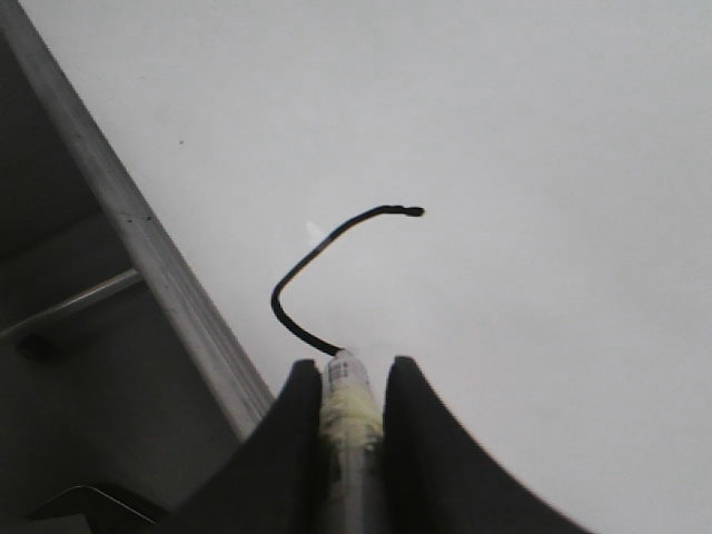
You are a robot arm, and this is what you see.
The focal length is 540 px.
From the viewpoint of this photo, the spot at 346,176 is 236 millimeters away.
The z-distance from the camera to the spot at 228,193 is 237 millimeters.
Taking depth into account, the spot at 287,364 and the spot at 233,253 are 53 millimeters apart.
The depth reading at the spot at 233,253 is 225 millimeters.
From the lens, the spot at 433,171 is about 234 millimeters away.
